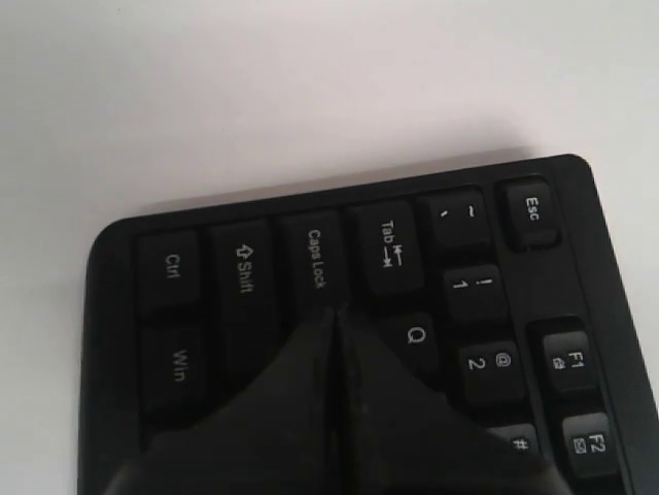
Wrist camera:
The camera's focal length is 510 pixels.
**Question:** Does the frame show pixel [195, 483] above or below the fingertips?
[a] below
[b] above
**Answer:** [a] below

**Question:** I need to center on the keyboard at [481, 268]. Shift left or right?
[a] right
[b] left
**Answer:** [a] right

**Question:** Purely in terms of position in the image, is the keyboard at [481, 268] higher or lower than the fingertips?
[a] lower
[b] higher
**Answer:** [b] higher

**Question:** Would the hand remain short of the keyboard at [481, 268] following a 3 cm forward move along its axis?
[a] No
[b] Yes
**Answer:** [a] No

